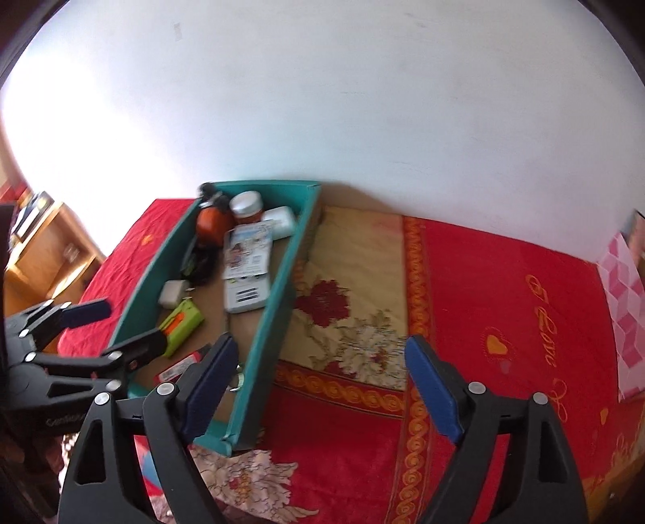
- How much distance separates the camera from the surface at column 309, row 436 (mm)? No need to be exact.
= 189
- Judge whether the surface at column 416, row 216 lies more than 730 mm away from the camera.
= Nope
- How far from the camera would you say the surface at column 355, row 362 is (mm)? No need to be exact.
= 229
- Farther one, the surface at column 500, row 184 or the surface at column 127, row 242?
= surface at column 127, row 242
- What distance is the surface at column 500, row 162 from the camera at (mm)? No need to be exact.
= 225
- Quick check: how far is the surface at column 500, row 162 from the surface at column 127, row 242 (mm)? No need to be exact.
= 632
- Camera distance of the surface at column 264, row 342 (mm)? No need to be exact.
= 195
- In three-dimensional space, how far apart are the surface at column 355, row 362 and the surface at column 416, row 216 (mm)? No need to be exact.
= 219
